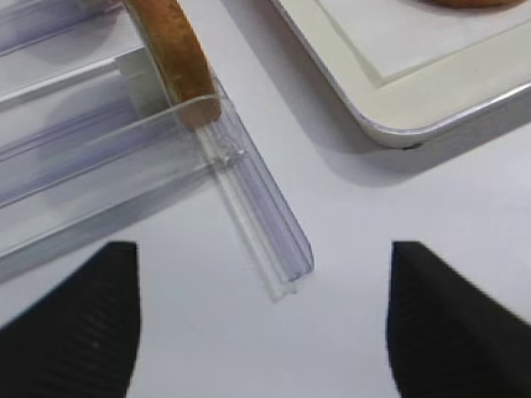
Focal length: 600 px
Q1. What is the current distance between the fingertips and the tray at pixel (411, 84), in mm? A rough figure will do. Answer in JSON.
A1. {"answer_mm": 246}

